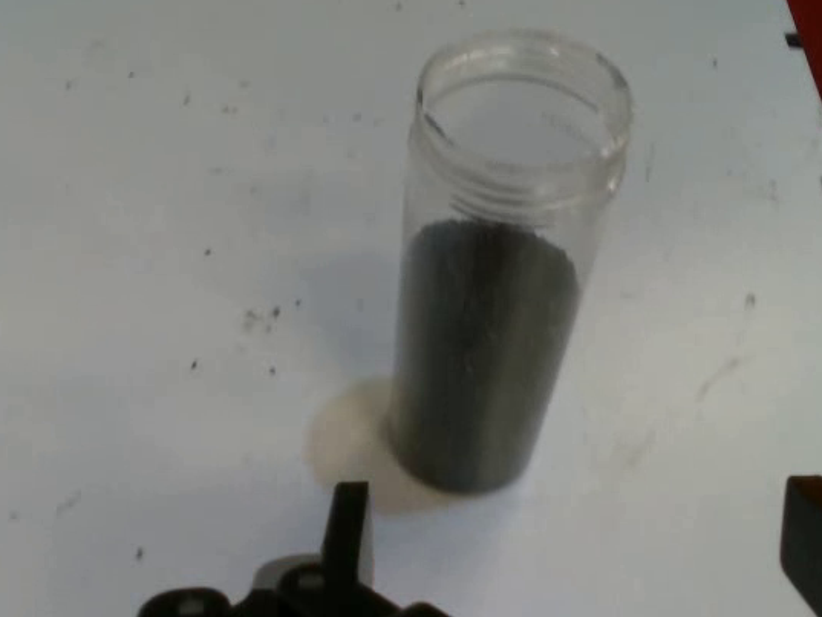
* **the jar at (519, 129) camera range:** 11 in.
* **the jar at (519, 129) width across:** 2 in.
